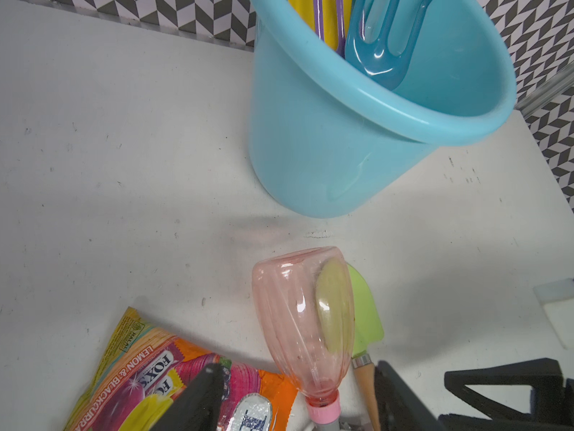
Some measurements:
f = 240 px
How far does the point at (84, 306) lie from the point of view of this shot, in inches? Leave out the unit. 8.0
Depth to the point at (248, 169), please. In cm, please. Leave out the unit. 30.6
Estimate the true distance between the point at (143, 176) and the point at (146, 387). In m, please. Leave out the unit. 0.191
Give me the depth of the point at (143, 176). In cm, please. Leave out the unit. 26.3
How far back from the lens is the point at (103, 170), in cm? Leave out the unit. 25.2
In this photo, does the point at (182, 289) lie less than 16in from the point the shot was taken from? yes
